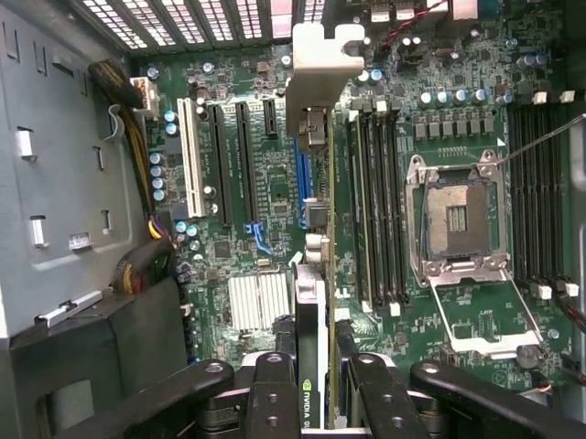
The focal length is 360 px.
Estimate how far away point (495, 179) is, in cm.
27.6
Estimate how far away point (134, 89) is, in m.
0.214
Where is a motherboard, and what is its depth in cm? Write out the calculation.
Position in the image: (442, 102)
Opposite edges: (156, 210), (567, 193)
Size in pixels = √((567 − 156)² + (210 − 193)²) = 411 px
Physical size ≈ 32.0 cm
Depth = focal length × physical size / size in pixels = 360 × 32.0 / 411 = 28.0 cm
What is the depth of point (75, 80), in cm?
19.8
